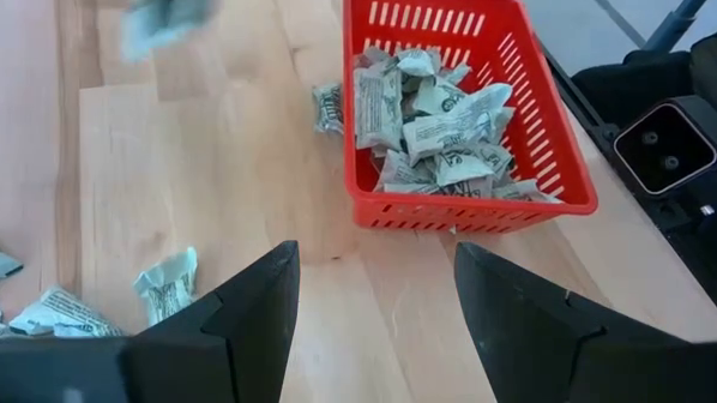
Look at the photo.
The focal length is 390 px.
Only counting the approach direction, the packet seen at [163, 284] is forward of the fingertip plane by 5.5 cm.
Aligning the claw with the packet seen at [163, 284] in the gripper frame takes 9.3 cm left and 4.6 cm down.
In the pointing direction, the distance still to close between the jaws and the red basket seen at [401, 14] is 16.8 cm.
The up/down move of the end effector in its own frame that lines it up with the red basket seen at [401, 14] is 7.6 cm up.
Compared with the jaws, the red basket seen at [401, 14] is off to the right.
